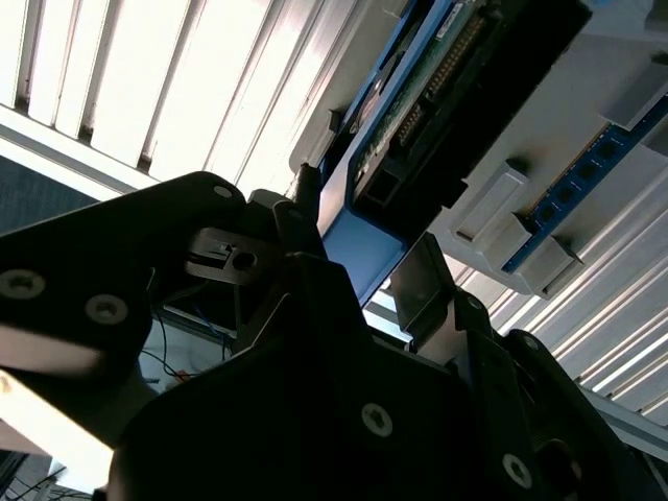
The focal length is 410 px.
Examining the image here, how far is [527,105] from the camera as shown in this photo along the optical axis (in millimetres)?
236

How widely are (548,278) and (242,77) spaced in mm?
233

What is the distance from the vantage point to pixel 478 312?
0.115 metres

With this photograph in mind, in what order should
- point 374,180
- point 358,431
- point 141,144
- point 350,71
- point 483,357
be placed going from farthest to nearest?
point 141,144 → point 350,71 → point 374,180 → point 483,357 → point 358,431

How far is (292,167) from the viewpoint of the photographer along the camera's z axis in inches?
10.33

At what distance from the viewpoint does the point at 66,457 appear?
0.207 feet

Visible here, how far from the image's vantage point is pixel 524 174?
0.254m

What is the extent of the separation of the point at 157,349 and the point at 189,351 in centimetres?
9.8

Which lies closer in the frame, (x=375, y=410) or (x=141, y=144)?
(x=375, y=410)

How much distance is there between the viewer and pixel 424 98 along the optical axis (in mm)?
102

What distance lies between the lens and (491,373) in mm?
86

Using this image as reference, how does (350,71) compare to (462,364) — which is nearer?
(462,364)

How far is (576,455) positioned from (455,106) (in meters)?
0.082

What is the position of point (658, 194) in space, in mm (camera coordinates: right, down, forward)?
(213, -35, 268)

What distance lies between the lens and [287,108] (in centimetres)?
25.0

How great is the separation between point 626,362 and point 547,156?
0.218m

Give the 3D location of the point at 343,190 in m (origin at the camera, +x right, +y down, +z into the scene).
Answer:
(0.003, -0.018, 0.127)

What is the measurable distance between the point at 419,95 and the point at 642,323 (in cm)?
33.2

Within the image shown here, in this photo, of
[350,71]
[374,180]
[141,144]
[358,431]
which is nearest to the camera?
[358,431]

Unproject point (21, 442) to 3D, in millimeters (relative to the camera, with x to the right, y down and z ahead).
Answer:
(-51, 32, 68)

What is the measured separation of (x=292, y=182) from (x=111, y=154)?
0.121 meters

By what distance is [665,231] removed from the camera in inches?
11.13
